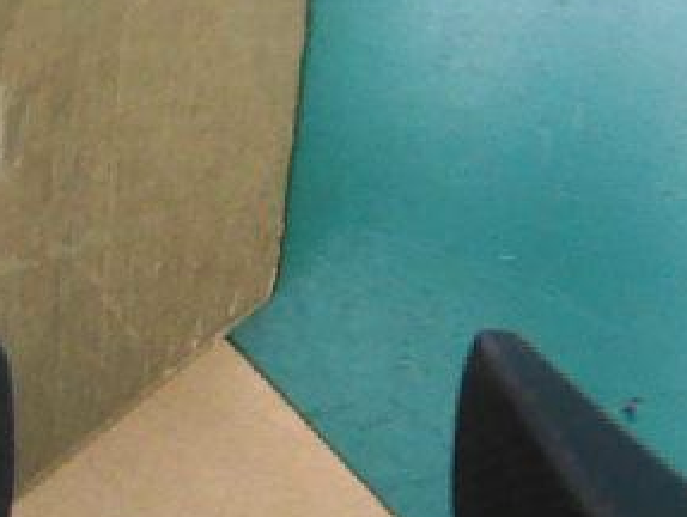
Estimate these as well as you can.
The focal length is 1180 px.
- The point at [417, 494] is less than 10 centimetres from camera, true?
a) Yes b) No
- b)
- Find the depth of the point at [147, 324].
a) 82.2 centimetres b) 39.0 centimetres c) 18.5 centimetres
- c)
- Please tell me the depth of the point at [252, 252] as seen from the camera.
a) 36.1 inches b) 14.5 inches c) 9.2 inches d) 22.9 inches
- c)
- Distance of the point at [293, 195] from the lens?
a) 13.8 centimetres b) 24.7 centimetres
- b)
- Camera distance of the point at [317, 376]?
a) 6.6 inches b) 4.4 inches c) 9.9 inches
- c)
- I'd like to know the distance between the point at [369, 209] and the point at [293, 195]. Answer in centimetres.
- 1.6 centimetres
